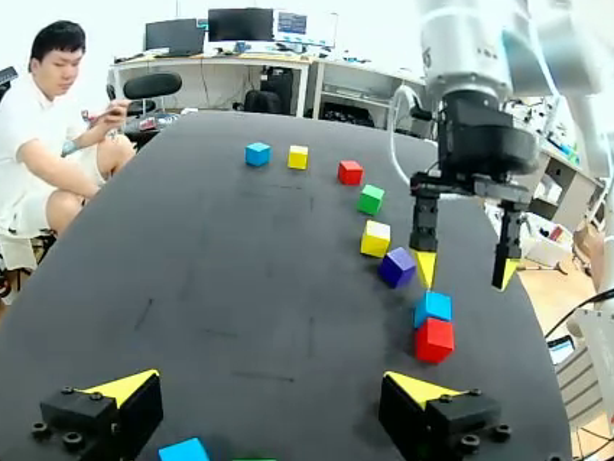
Q1. Along the viewing direction, how far away is the point at (x=263, y=279) (m)?
A1. 0.32

Q2. How far back from the lens is the point at (x=374, y=46) (m)?
A2. 2.49

Q3. Where along the depth axis is the point at (x=136, y=103), counting from the camera (m)?
A3. 1.97

Q4. Can you estimate how far the point at (x=309, y=135) is from the point at (x=321, y=46) (m)?
A4. 2.40

Q5. I'd like to know how much farther the point at (x=309, y=135) is than the point at (x=348, y=364) from where the camera is. [m]
A5. 0.41

Q6. What's the camera depth reading for the point at (x=321, y=46) (m)?
A6. 2.51

Q7. distance camera the point at (x=374, y=74)
[m]
A7. 2.61

Q8. What is the distance between the point at (x=348, y=364) and the point at (x=136, y=103), measured point to point (m)?
A8. 2.46

